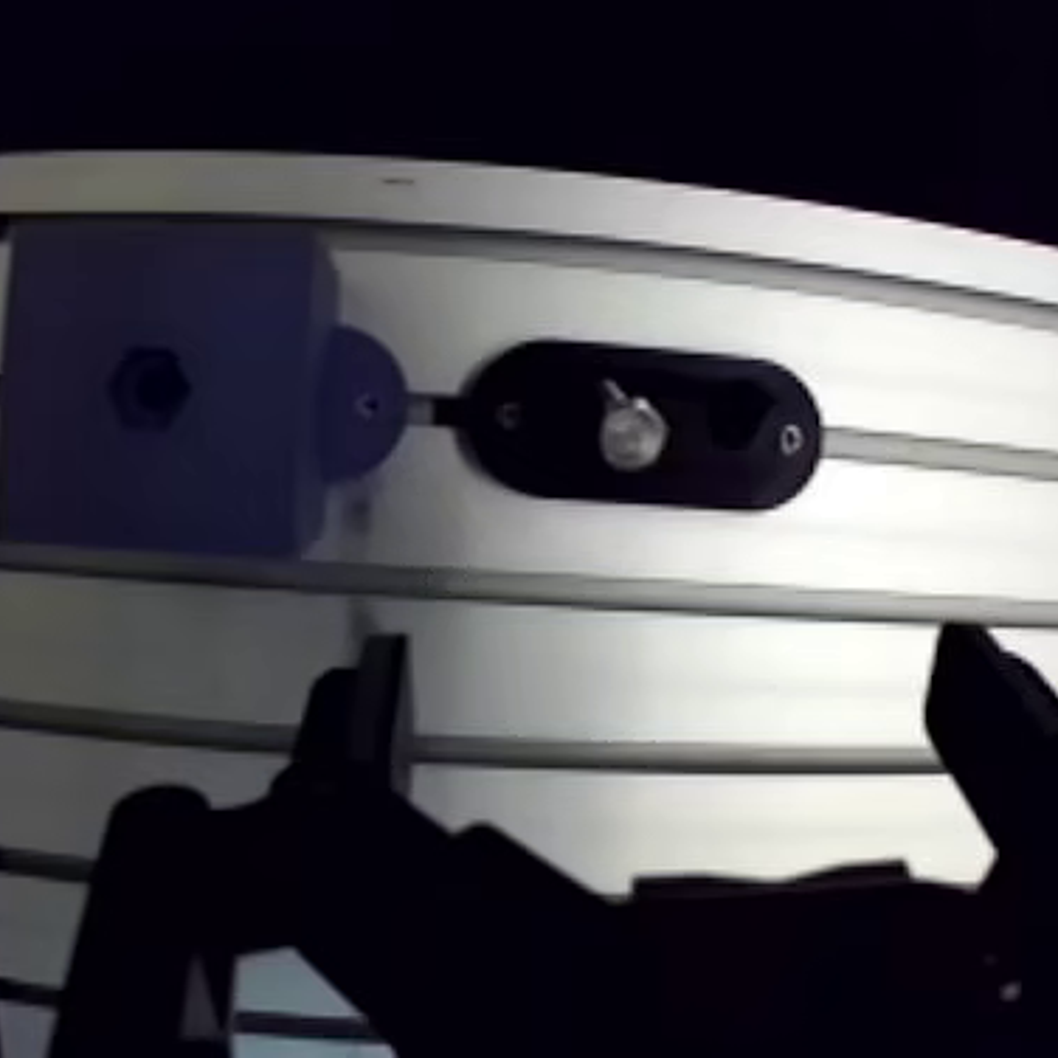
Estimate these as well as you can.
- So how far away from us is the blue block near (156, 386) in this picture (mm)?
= 238
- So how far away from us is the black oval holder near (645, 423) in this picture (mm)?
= 263
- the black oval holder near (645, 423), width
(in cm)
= 4.5
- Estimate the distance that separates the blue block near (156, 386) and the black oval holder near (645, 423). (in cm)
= 11.8
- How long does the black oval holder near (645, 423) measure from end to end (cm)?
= 10.7
